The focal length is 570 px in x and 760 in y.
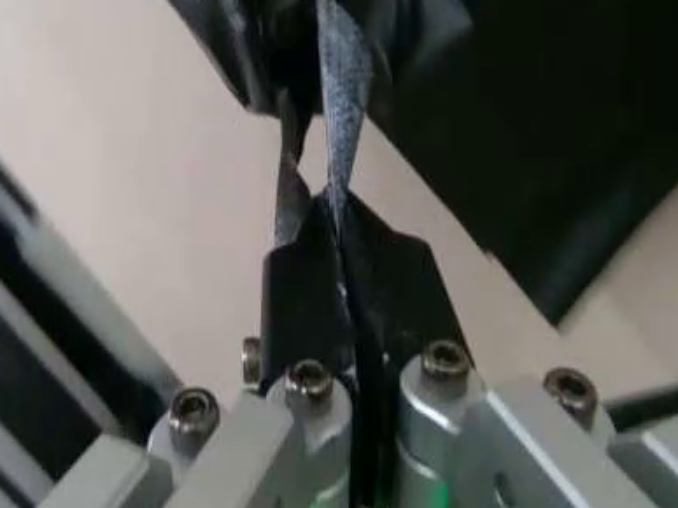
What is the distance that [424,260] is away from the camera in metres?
0.119

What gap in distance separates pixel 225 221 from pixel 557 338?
308 millimetres

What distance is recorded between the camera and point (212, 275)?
606 mm

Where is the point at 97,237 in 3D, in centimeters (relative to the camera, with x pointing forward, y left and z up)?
(65.0, 28.8, 1.5)

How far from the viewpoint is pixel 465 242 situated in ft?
1.535

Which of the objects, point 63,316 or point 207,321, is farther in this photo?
point 63,316

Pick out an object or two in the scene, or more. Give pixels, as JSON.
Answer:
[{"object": "garbage bag", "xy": [326, 86]}]

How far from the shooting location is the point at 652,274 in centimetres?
42.5

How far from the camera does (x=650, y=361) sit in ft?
1.512

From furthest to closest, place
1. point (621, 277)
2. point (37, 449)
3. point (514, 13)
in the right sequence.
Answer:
point (37, 449), point (621, 277), point (514, 13)

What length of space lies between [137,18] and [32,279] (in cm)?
77.0

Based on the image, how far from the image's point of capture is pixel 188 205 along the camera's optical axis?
56.8 centimetres

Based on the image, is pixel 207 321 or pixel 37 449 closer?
pixel 207 321

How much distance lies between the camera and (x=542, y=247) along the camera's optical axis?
0.361 metres

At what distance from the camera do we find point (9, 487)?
967mm

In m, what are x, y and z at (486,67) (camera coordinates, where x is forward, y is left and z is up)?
(0.310, -0.077, 0.075)

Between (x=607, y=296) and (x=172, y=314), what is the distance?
0.455 meters

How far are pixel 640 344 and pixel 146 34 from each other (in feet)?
1.448
